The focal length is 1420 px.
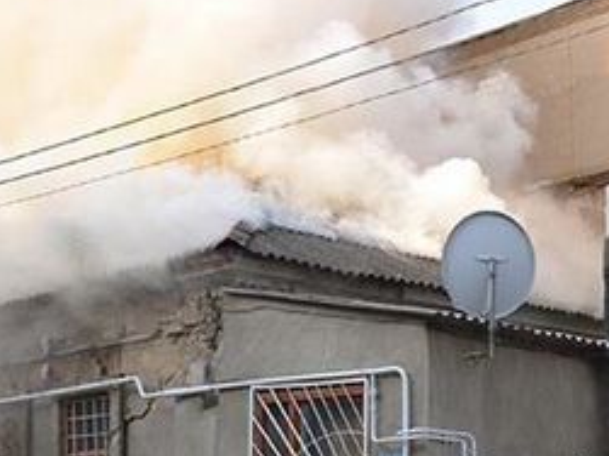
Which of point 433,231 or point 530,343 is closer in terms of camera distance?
point 530,343

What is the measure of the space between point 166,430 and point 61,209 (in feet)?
8.44

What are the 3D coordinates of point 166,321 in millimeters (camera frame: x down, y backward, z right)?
(834, -12692, -1232)

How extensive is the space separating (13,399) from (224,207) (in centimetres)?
308

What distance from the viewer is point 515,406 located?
11034 mm

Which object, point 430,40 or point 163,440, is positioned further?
point 430,40

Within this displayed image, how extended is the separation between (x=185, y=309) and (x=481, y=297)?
10.2 ft

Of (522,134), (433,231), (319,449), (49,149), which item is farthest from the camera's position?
(522,134)

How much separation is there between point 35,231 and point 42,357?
1.31 m

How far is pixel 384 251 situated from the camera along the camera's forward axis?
16984mm

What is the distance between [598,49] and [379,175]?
7.68m

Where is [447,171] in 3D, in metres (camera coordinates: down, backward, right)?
(-0.78, -19.69, 1.98)

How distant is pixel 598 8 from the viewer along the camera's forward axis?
24.8 m

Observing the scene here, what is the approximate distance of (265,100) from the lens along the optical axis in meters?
16.8

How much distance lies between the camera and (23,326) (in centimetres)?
1436

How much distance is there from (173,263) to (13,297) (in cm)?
209

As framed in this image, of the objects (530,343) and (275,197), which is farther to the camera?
(275,197)

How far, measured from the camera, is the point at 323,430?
36.7 ft

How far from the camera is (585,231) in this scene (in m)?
24.1

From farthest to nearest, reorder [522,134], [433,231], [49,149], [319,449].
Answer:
[522,134] > [433,231] > [49,149] > [319,449]

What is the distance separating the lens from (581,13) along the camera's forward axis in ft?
81.7

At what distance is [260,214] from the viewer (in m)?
13.6

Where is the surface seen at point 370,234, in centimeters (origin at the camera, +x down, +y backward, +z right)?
(8, -1789, 82)
